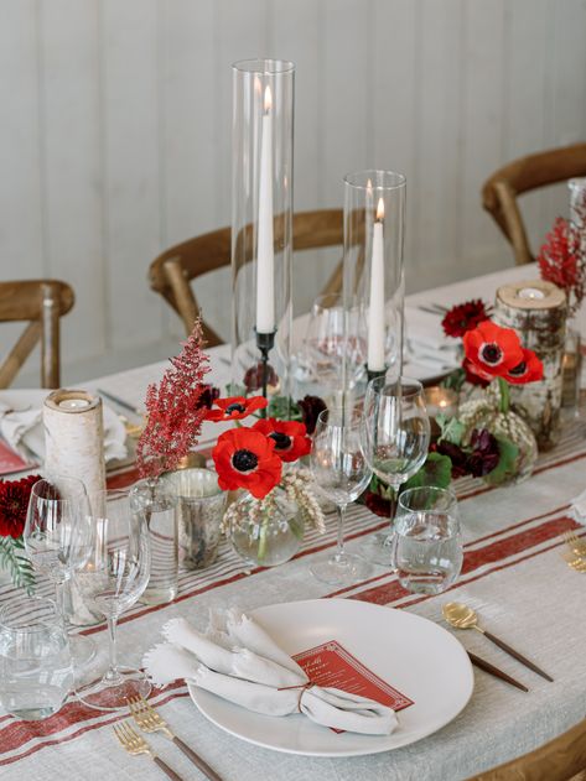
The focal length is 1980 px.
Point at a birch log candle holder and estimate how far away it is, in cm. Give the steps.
Position in the image: (548, 345)
Opposite edges: (529, 281), (548, 449)
Apparent size = sqrt((548 - 529)^2 + (449 - 281)^2) = 169 px
True size: about 21.4 cm
Distance = focal length * true size / apparent size = 1980 * 21.4 / 169 = 250.7 cm
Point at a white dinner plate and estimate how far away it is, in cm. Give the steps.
Position in the image: (379, 651)
Opposite edges: (193, 701), (466, 659)
Apparent size = sqrt((466 - 193)^2 + (701 - 659)^2) = 276 px
True size: about 28.2 cm
Distance = focal length * true size / apparent size = 1980 * 28.2 / 276 = 202.3 cm
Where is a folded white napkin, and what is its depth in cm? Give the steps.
Position in the image: (257, 675)
Opposite edges: (162, 633), (395, 727)
Apparent size = sqrt((395 - 162)^2 + (727 - 633)^2) = 251 px
True size: about 24.9 cm
Distance = focal length * true size / apparent size = 1980 * 24.9 / 251 = 196.4 cm
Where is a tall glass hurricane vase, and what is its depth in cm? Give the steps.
Position in the image: (262, 223)
Opposite edges: (259, 391), (264, 60)
Apparent size = sqrt((264 - 259)^2 + (391 - 60)^2) = 331 px
True size: about 38.7 cm
Distance = focal length * true size / apparent size = 1980 * 38.7 / 331 = 231.5 cm
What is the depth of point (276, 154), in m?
2.287
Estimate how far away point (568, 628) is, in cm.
212.7
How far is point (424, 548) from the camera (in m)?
2.172
